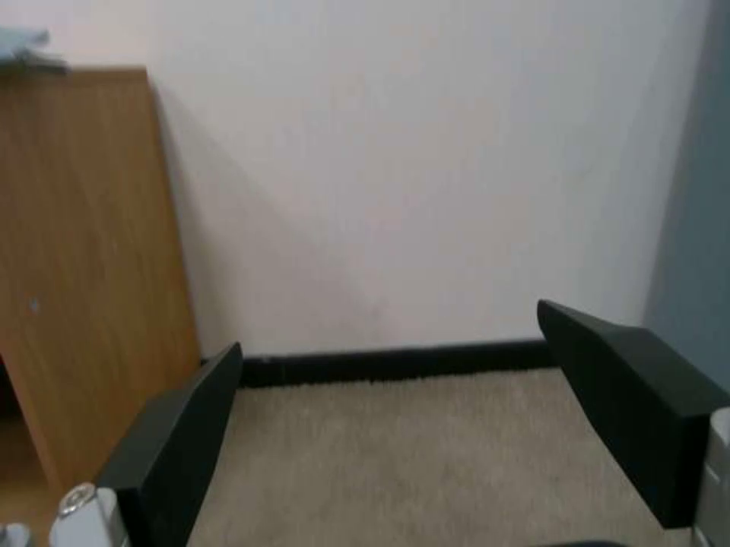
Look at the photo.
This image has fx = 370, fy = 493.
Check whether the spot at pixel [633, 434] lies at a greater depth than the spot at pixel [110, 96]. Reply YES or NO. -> NO
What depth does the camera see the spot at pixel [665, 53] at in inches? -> 21.7 inches
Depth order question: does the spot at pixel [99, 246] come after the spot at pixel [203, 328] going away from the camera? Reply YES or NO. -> NO
